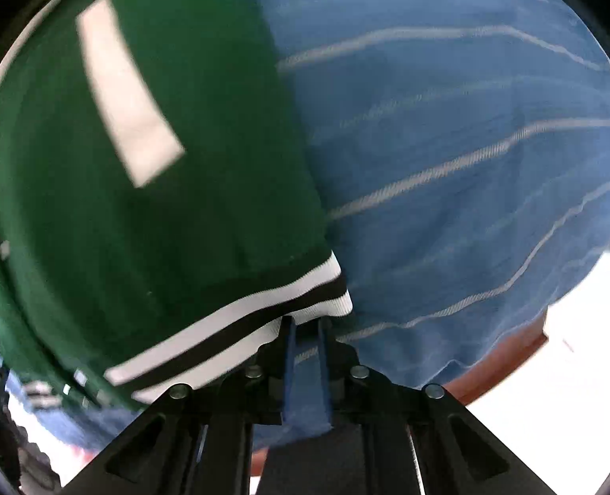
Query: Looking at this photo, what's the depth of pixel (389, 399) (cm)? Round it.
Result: roughly 6 cm
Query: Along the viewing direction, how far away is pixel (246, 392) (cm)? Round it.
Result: roughly 6 cm
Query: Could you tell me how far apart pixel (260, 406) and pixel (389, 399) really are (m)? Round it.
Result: roughly 0.04 m
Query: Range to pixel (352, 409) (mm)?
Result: roughly 61 mm
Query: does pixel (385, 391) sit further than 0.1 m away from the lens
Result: no
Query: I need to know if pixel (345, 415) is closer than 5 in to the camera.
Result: yes
